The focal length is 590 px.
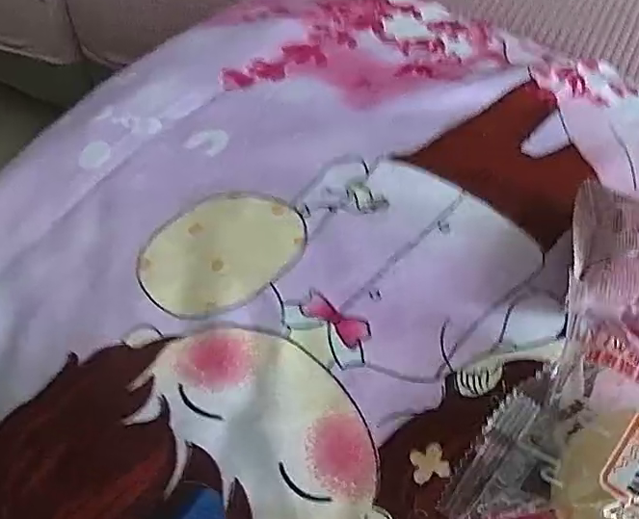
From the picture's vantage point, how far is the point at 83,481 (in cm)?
18.2

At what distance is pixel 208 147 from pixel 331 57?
0.10 meters

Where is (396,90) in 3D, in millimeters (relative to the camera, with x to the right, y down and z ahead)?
(38, -91, 306)

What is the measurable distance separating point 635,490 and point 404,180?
0.532ft

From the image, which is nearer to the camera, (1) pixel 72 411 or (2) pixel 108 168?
(1) pixel 72 411

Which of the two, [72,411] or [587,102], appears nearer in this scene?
[72,411]

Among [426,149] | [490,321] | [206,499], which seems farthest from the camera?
[426,149]

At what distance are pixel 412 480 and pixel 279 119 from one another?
0.18 m

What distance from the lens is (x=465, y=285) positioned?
0.724 ft

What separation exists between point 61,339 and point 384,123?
0.580 ft

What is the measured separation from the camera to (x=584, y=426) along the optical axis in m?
0.15

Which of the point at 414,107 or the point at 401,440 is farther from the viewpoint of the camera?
the point at 414,107

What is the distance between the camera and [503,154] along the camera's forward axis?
266 millimetres

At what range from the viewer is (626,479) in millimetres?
135

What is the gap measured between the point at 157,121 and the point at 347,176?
110mm

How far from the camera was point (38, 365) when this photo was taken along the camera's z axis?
0.21m

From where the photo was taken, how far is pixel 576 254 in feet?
0.65

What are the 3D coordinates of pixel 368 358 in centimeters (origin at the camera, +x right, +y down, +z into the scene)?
(1.7, 3.5, 20.5)

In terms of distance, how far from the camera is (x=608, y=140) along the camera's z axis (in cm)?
28.3

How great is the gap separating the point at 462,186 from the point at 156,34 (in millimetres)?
440

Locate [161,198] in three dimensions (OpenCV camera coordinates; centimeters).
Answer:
(-7.1, -2.8, 25.8)

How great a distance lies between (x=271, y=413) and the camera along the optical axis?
0.20m

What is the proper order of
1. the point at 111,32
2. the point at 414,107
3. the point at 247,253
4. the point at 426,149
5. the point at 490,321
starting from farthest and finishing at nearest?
the point at 111,32, the point at 414,107, the point at 426,149, the point at 247,253, the point at 490,321
